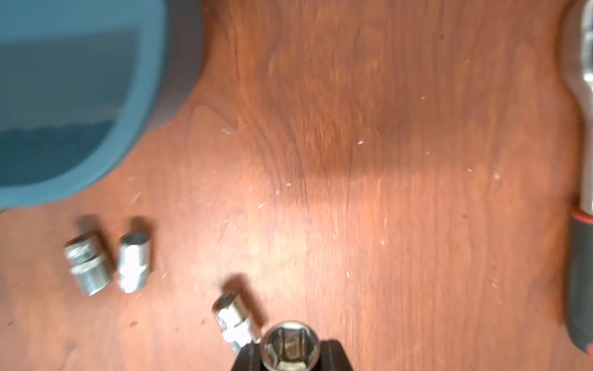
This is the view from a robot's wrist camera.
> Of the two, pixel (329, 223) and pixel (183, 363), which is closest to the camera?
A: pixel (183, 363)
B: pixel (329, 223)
B
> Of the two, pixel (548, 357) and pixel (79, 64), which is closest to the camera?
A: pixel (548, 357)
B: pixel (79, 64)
B
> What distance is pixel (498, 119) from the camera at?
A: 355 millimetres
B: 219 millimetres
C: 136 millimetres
C
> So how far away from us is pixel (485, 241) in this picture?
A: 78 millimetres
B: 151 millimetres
B
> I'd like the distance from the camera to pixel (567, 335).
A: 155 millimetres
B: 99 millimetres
A
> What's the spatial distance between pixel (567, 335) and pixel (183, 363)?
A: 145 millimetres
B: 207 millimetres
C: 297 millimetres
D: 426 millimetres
B
